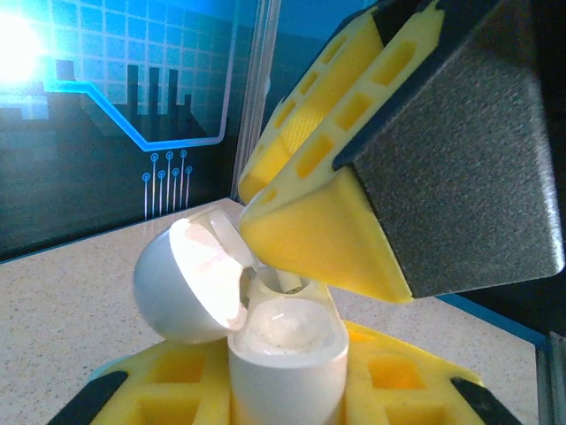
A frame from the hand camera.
As far as I can tell, the spot at (311, 227) is 3 in from the camera.
In this photo, of the open case located at (283, 329) and the spot at (0, 300), the one closer to the camera is the open case located at (283, 329).
The distance from the camera to the spot at (488, 95) is 2 in.
In camera coordinates, the spot at (317, 343) has a depth of 2 in.
distance from the spot at (317, 343) to the spot at (488, 95) is roughly 2 in
The estimated depth of the spot at (279, 189) from the camera is 3 in.
The spot at (543, 235) and the open case located at (283, 329) sit about 2 in from each other.
